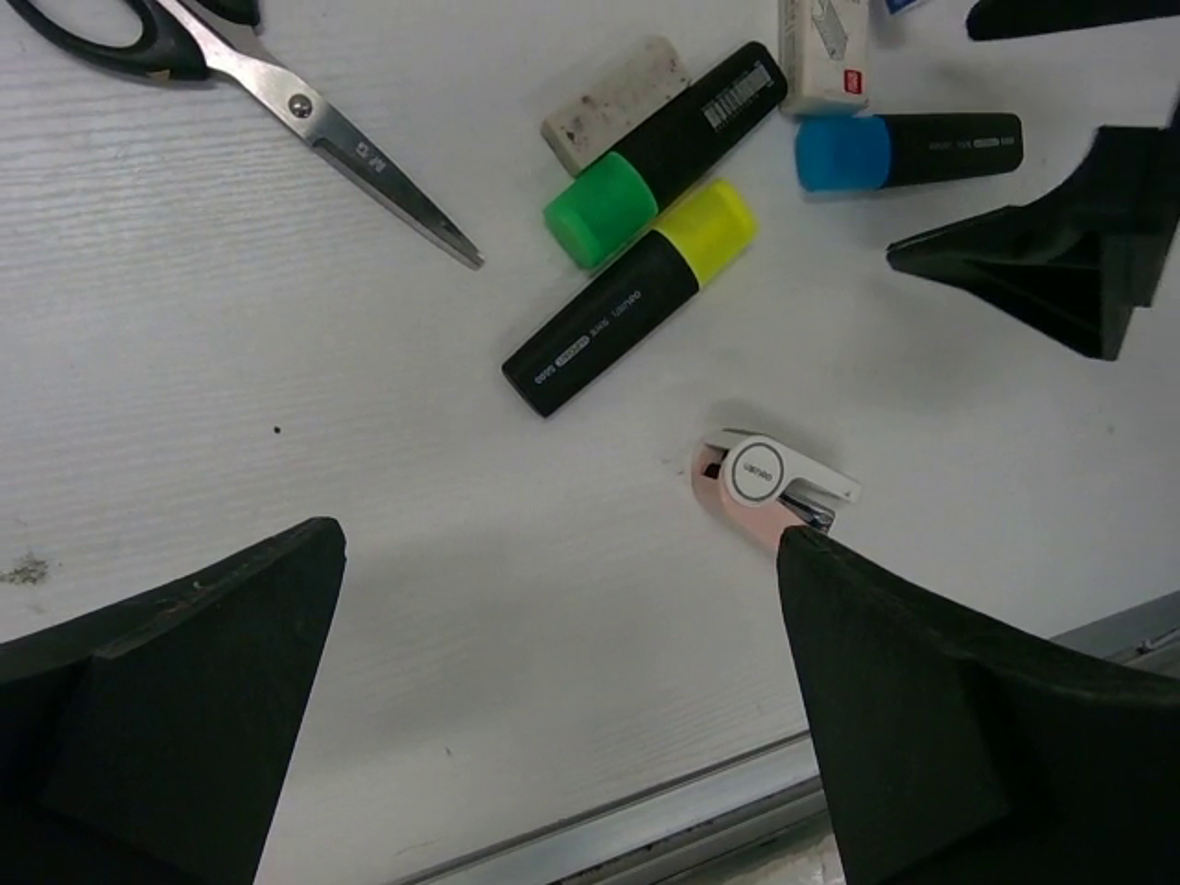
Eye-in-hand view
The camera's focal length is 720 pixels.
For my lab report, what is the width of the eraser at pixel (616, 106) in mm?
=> 19 millimetres
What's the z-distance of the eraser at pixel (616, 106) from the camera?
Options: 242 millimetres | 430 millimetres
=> 242 millimetres
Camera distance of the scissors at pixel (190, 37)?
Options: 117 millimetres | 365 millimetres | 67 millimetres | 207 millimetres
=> 207 millimetres
